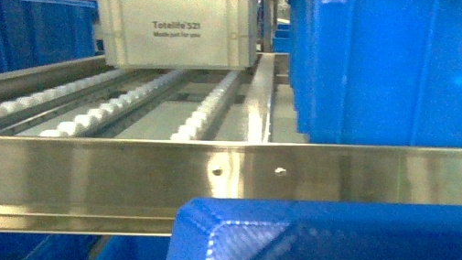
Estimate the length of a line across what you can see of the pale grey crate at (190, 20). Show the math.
True size ≈ 37.6 cm
Edges: (100, 19), (255, 22)
Apparent size = √((255 − 100)² + (22 − 19)²) = 155 px
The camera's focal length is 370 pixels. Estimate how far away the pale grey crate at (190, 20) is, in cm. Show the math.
Distance from the camera = focal length × true size / apparent size = 370 × 37.6 / 155 = 89.8 cm
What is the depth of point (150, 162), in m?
0.327
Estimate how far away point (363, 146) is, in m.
0.310
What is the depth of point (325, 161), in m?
0.314
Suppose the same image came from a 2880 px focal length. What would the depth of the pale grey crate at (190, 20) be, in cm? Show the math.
Distance from the camera = focal length × true size / apparent size = 2880 × 37.6 / 155 = 698.6 cm
